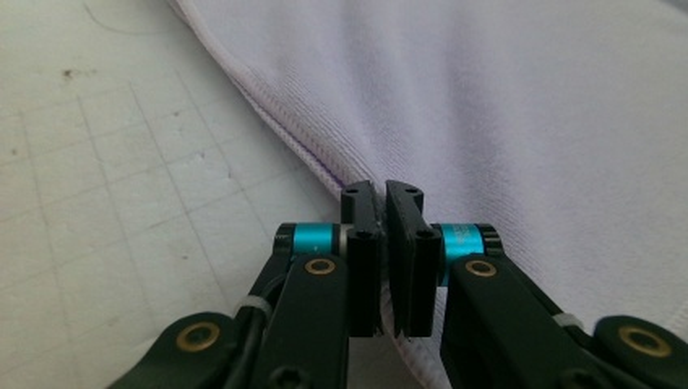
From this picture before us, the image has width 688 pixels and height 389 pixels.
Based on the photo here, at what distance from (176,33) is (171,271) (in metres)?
0.125

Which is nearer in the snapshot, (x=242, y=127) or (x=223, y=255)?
(x=223, y=255)

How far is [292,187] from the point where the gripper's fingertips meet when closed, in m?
0.034

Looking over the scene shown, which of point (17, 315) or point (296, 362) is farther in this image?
point (17, 315)

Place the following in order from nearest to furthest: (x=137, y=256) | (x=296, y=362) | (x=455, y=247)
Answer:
(x=296, y=362)
(x=455, y=247)
(x=137, y=256)

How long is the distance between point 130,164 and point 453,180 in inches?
4.80

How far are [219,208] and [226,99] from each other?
53 mm

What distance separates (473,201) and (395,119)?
52 mm

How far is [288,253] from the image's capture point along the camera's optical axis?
0.082 metres

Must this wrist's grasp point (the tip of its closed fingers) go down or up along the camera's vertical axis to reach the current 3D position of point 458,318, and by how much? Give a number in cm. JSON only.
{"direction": "down", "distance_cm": 1.8}

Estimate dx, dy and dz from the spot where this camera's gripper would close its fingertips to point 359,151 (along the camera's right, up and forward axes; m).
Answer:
(-0.005, 0.021, 0.011)

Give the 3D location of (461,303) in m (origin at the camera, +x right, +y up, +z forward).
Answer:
(0.023, -0.021, 0.067)

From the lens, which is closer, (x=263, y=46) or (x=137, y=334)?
(x=137, y=334)

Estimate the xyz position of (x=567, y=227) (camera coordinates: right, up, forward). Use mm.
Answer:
(89, -14, 138)

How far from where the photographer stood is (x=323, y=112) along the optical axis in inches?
5.23

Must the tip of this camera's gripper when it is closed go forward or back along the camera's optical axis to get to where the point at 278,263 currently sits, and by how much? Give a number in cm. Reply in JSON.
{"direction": "back", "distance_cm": 3.3}

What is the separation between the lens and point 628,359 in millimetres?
52

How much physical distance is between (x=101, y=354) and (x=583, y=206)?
18.1 centimetres

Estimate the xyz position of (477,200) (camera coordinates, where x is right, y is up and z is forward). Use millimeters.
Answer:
(52, -3, 136)

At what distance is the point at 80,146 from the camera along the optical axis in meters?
0.127

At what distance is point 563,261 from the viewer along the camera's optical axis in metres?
0.123

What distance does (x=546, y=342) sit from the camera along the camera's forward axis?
5.3cm

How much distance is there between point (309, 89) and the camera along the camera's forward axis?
143mm

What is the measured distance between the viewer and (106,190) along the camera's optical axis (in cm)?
11.8

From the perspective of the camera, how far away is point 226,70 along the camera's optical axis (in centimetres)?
14.8

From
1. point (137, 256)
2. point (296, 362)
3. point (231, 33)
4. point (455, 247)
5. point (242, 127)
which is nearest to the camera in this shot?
point (296, 362)
